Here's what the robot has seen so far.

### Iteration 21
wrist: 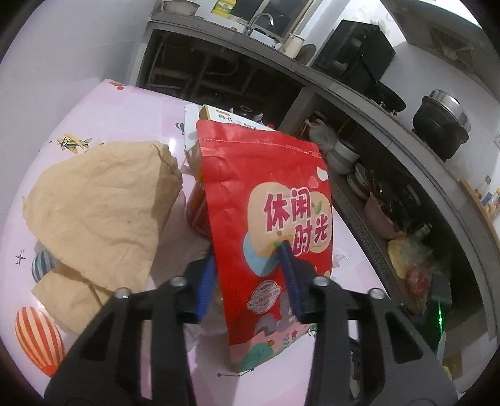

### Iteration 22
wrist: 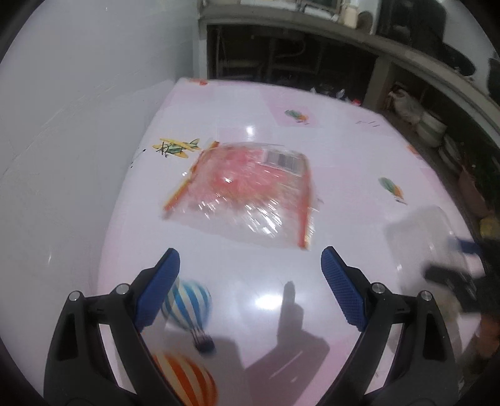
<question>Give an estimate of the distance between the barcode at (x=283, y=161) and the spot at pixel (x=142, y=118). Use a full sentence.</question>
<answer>The distance separating the barcode at (x=283, y=161) and the spot at pixel (x=142, y=118) is roughly 24.4 cm.</answer>
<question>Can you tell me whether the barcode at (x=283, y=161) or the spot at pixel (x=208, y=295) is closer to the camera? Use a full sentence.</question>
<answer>Measured from the camera, the closer of the barcode at (x=283, y=161) and the spot at pixel (x=208, y=295) is the spot at pixel (x=208, y=295).</answer>
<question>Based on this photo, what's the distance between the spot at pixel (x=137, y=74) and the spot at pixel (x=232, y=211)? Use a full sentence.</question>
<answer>The direct distance between the spot at pixel (x=137, y=74) and the spot at pixel (x=232, y=211) works out to 26.9 cm.</answer>
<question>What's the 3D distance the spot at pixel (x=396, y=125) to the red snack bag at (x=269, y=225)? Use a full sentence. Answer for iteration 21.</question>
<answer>The actual distance between the spot at pixel (x=396, y=125) and the red snack bag at (x=269, y=225) is close to 70.7 cm.</answer>
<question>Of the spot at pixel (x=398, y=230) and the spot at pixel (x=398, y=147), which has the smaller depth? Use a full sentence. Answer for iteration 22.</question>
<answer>From the camera's viewpoint, the closer of the spot at pixel (x=398, y=230) and the spot at pixel (x=398, y=147) is the spot at pixel (x=398, y=230).</answer>
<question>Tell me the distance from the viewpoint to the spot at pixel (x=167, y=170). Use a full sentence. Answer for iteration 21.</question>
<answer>The spot at pixel (x=167, y=170) lies at roughly 15.4 cm from the camera.</answer>
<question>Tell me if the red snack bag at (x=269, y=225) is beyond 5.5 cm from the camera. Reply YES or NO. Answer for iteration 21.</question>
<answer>YES.</answer>
